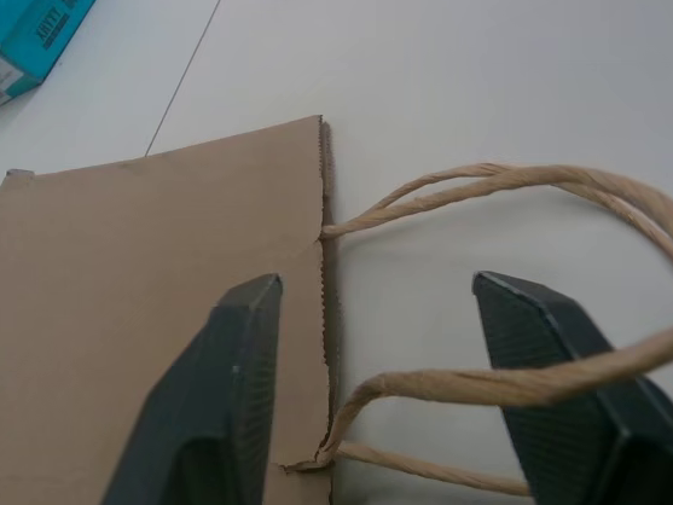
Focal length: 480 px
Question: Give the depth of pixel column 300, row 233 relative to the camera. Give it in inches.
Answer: Maybe 6.3 inches.

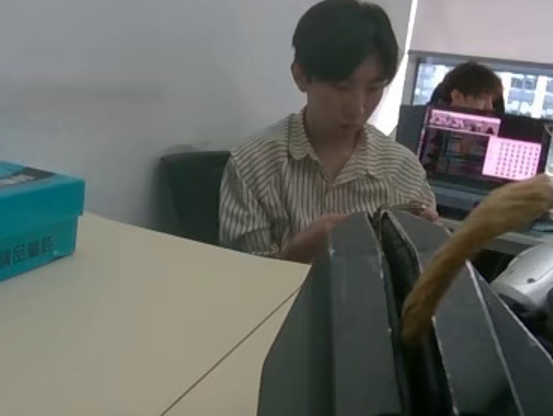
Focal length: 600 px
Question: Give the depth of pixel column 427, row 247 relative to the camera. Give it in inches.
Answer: Maybe 3.0 inches.

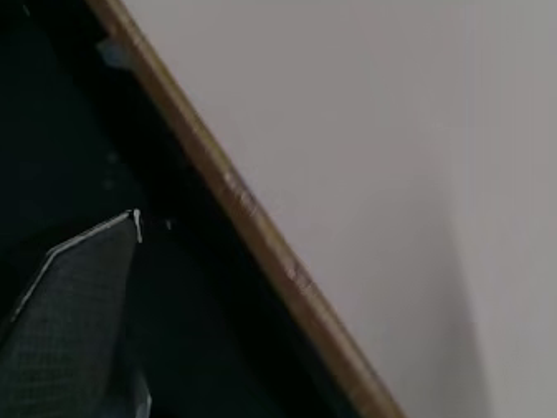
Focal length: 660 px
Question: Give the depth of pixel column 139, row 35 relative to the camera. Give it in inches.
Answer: Maybe 6.0 inches.

